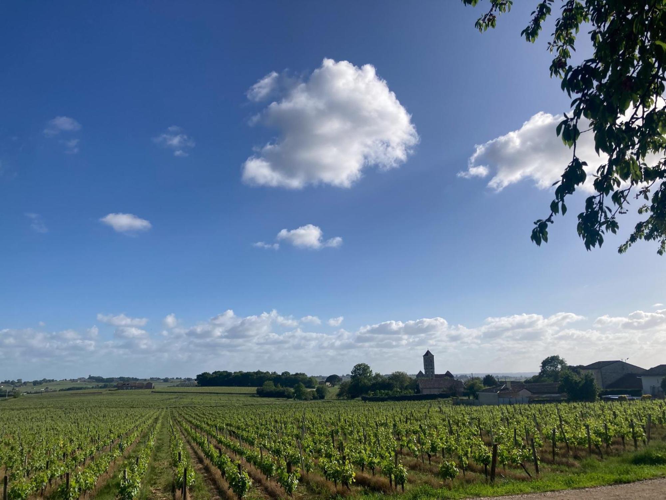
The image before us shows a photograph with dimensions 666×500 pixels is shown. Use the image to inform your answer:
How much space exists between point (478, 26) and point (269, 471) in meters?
17.0

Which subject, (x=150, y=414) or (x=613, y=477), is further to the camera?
(x=150, y=414)

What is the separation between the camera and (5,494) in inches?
576

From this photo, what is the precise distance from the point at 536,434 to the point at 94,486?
22.6 metres

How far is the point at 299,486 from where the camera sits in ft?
54.1

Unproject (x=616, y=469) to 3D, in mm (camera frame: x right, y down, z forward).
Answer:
(10856, 8398, 15852)

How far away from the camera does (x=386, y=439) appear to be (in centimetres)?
2406

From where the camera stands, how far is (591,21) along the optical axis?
5.40 m

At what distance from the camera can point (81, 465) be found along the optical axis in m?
24.2

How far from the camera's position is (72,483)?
15.1 metres

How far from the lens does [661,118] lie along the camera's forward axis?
4.92m

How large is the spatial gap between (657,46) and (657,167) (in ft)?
11.5

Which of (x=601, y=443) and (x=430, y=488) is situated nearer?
(x=430, y=488)

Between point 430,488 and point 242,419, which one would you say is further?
point 242,419

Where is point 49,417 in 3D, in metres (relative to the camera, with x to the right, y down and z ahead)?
(-44.96, 26.57, 65.81)

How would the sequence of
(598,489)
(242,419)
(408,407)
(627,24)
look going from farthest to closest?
(408,407)
(242,419)
(598,489)
(627,24)

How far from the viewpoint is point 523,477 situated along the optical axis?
1559cm

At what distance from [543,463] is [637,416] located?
736 inches

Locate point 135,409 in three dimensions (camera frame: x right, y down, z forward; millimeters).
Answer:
(-36654, 29502, 76750)

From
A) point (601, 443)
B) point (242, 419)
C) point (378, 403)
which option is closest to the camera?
point (601, 443)

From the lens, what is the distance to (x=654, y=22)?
4.12 metres

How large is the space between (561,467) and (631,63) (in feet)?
59.1

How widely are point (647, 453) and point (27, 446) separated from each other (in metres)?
40.0
